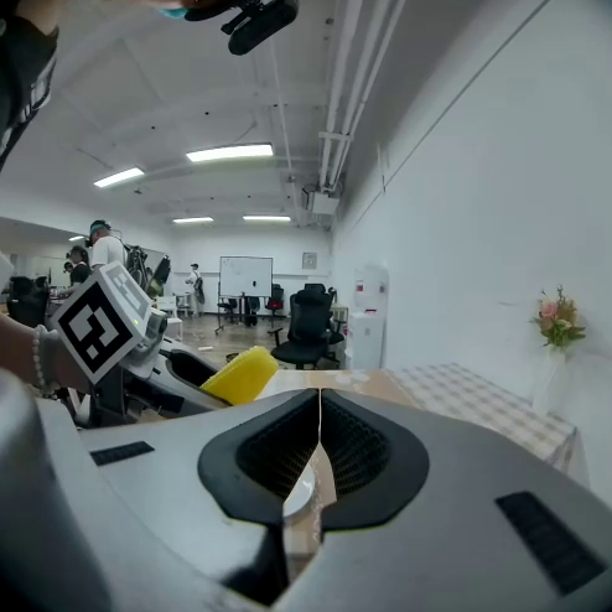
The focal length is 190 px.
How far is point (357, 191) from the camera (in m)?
2.729
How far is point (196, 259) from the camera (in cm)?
453.9
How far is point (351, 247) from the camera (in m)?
3.065
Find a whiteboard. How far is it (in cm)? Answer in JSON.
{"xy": [244, 275], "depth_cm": 377.1}
